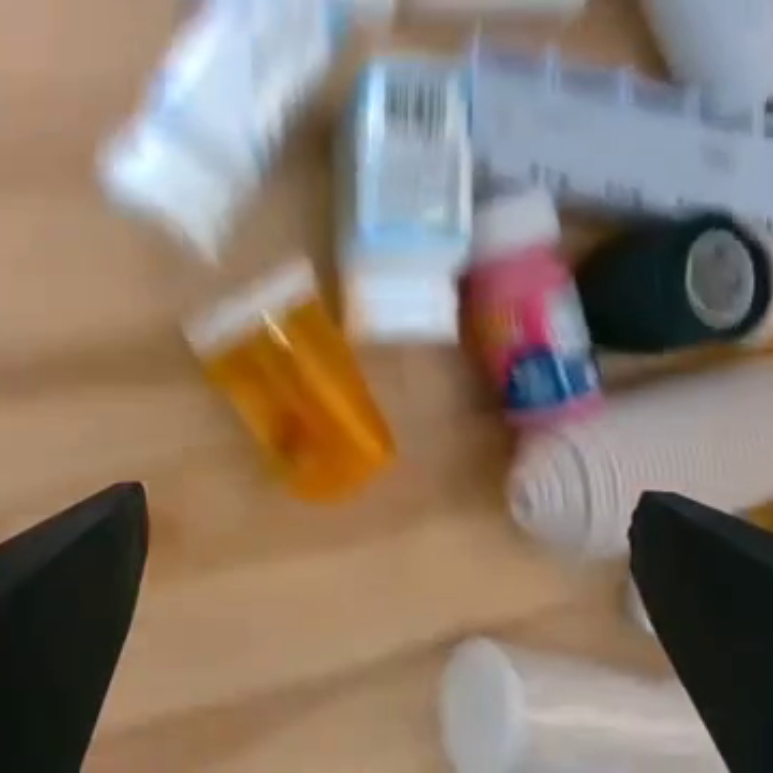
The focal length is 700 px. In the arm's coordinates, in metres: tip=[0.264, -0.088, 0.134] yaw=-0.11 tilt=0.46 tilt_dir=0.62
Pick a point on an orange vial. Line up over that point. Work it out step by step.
Orange vial: at (286, 402)
Going straight down, the gripper lands at: (216, 431)
Gap right in the picture ≈ 0.016 m
Gap up in the picture ≈ 0.011 m
Picture right, in the arm's axes = (cos(yaw), sin(yaw)) = (cos(-0.11), sin(-0.11)) = (0.994, -0.110)
Picture up, in the arm's axes = (-sin(yaw), cos(yaw)) = (0.110, 0.994)
Move = gap right · picture right + gap up · picture up = 0.016 · (0.994, -0.110) + 0.011 · (0.110, 0.994) = (0.017, 0.009) m
Goal = tip + move = (0.264, -0.088) + (0.017, 0.009) = (0.281, -0.079) m
Distance to move = √(0.017² + 0.009²) = 0.019 m
Lined up to begin with (within 0.02 m)? 0.019 < 0.02, so yes
